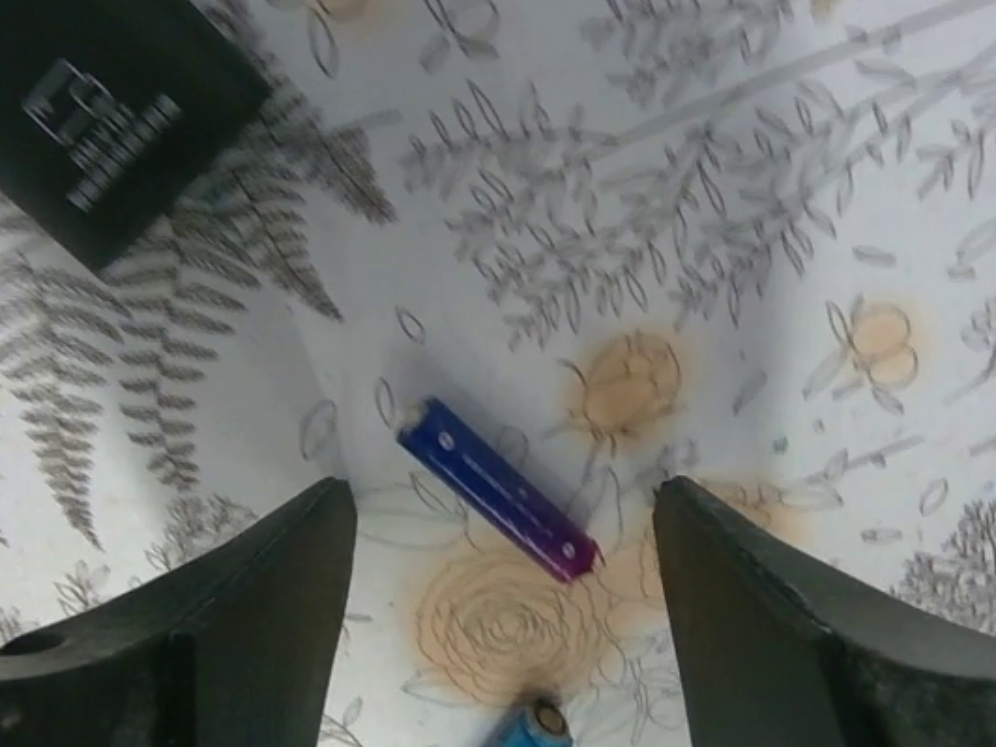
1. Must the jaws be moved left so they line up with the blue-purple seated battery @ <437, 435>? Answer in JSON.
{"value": true}
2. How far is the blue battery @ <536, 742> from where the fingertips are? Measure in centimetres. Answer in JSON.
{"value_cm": 5.6}
